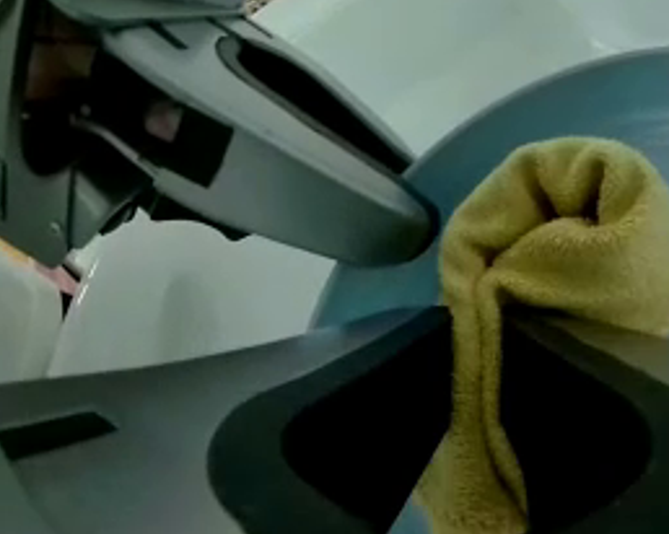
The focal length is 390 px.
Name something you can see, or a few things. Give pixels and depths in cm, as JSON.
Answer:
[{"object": "soft yellow cloth", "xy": [571, 226], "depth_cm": 8.5}]

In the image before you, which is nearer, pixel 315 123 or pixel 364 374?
pixel 364 374

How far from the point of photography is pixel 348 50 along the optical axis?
1.224 feet

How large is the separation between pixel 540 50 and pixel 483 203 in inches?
11.04

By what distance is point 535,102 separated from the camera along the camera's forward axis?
0.10 meters

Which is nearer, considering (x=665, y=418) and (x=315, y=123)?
(x=665, y=418)

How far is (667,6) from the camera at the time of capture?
0.14m

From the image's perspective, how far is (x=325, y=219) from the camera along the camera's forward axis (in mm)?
109

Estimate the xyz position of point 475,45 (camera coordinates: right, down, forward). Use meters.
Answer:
(0.134, -0.220, 0.334)

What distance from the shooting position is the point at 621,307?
83mm

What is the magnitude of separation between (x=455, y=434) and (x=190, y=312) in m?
0.38

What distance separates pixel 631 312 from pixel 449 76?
0.33m

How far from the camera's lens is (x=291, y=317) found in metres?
0.34

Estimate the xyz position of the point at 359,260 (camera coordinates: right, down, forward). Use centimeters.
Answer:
(0.7, -0.2, 12.0)

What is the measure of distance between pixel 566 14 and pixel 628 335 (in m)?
0.32

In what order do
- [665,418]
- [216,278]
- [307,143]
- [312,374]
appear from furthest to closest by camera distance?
[216,278] → [307,143] → [312,374] → [665,418]

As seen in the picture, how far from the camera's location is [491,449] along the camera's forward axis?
111 millimetres

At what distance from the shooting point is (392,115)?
37.7 cm
